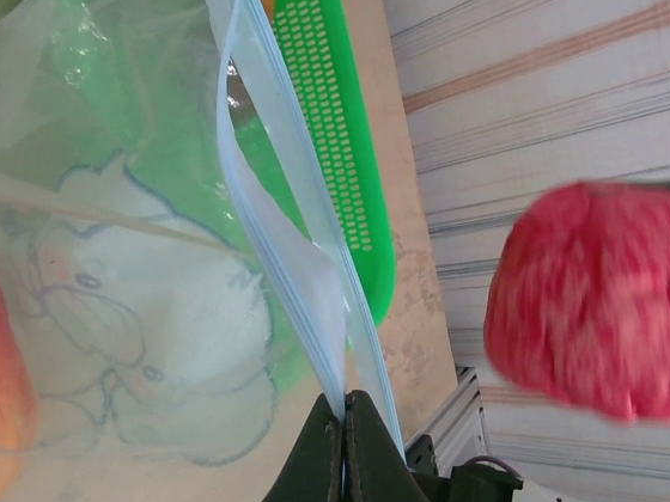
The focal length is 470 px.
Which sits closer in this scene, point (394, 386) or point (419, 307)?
point (394, 386)

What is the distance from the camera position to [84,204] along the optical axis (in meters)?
0.254

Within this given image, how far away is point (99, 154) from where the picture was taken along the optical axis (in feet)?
0.858

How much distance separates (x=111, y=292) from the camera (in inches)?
10.07

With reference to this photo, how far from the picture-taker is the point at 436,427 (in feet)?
2.218

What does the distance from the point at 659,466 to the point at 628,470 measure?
4.3 centimetres

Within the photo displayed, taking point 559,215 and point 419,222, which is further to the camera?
point 419,222

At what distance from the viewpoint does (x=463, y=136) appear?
75.9cm

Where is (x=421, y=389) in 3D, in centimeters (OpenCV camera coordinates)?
(12.3, 19.6, 66.0)

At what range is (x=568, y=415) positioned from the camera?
29.26 inches

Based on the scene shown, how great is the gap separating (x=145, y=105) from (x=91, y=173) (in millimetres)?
49

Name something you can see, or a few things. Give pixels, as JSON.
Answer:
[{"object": "zipper", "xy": [286, 281]}]

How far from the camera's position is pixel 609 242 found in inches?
4.84

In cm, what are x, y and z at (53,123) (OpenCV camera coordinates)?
(-15.9, -7.2, 26.0)

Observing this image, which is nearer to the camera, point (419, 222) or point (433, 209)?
point (419, 222)

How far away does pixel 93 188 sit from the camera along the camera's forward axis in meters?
0.257

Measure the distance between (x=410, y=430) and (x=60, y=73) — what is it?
0.558 meters
